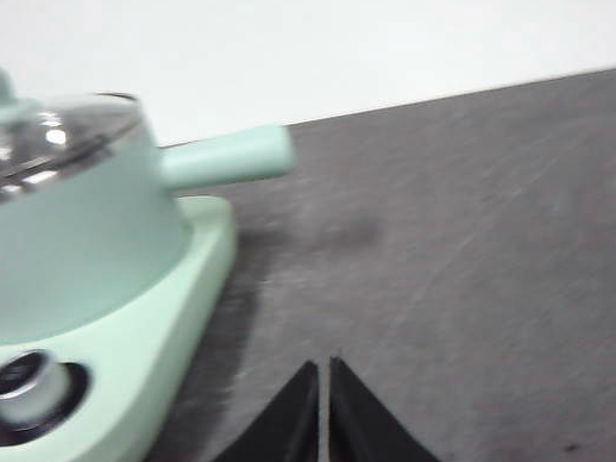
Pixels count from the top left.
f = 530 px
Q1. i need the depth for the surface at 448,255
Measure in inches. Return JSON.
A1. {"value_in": 15}

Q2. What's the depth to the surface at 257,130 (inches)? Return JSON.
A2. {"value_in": 13}

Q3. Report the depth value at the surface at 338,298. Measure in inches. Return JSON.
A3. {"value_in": 14}

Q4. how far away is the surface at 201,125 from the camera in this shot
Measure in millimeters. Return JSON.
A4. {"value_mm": 752}

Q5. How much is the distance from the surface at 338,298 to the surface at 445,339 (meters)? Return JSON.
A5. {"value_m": 0.08}

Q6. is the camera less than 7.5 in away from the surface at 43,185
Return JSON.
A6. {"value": false}

